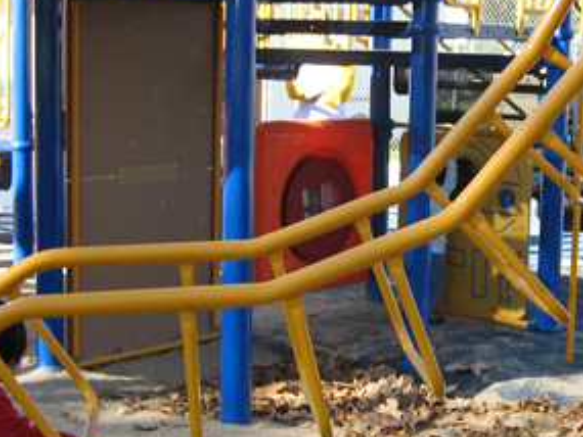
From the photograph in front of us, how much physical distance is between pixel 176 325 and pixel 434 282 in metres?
2.12

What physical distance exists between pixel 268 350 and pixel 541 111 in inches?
203

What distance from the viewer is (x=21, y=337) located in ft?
11.4

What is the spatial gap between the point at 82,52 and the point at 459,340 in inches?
122

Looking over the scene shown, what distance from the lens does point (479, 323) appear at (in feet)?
29.1

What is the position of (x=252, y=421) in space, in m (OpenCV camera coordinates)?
(-0.20, 1.05, 6.48)

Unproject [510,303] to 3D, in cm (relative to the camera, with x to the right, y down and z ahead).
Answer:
(156, 61, 884)

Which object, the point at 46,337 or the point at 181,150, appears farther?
the point at 181,150

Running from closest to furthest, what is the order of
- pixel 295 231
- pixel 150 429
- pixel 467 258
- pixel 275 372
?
pixel 295 231, pixel 150 429, pixel 275 372, pixel 467 258

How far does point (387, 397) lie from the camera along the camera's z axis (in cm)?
679

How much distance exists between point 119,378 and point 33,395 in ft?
1.88

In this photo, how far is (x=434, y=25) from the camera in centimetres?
717

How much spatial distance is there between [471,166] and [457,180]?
37 cm

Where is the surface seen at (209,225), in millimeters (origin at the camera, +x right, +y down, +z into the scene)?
(-511, 46, 7968)

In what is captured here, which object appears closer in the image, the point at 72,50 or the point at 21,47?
the point at 72,50

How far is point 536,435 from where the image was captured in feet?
20.5

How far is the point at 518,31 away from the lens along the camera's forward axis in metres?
9.23

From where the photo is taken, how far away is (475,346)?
26.6 feet

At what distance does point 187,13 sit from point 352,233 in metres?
2.12

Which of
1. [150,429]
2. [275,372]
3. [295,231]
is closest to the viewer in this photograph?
[295,231]

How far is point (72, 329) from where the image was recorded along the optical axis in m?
7.31

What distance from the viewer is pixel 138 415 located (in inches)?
256

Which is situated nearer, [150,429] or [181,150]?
[150,429]
